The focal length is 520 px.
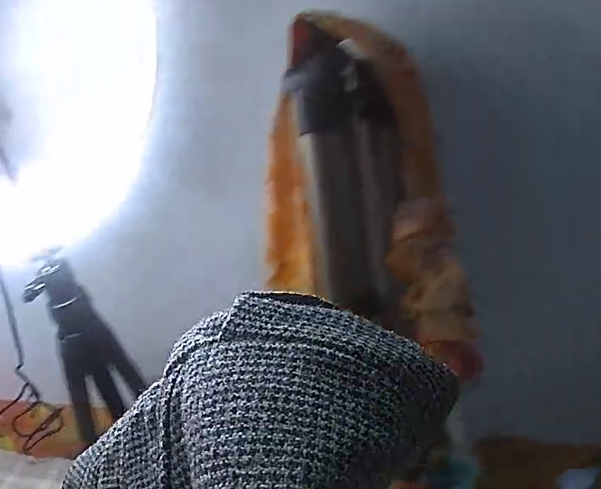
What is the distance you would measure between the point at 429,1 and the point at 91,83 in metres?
0.203

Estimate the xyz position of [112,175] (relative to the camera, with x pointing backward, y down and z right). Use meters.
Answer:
(-0.284, -0.044, -0.105)

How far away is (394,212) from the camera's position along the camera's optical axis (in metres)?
0.259

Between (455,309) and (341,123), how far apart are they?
0.114 meters

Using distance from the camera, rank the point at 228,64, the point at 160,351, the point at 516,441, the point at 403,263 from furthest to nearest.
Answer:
the point at 160,351
the point at 516,441
the point at 228,64
the point at 403,263

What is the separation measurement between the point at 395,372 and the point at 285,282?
21.3 centimetres

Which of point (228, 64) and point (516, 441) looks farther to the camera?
point (516, 441)

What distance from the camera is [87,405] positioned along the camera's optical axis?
0.340 m

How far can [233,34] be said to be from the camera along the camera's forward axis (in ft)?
0.977

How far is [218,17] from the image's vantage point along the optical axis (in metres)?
0.294

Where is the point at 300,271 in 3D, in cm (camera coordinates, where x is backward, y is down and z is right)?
(-31.0, 1.6, 0.0)

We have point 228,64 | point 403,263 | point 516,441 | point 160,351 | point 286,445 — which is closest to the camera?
point 286,445

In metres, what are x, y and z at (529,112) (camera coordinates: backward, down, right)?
(-0.277, -0.085, 0.133)

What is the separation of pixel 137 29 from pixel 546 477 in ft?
1.325

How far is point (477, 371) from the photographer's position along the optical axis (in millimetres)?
283

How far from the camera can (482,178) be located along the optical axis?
0.987 ft

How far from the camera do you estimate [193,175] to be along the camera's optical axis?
344 millimetres

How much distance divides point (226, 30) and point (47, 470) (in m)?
0.395

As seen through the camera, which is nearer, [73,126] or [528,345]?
[73,126]

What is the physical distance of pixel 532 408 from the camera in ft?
1.156

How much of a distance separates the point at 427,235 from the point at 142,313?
250 mm

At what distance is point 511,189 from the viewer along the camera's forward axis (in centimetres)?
29.8

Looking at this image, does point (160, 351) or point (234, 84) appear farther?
point (160, 351)
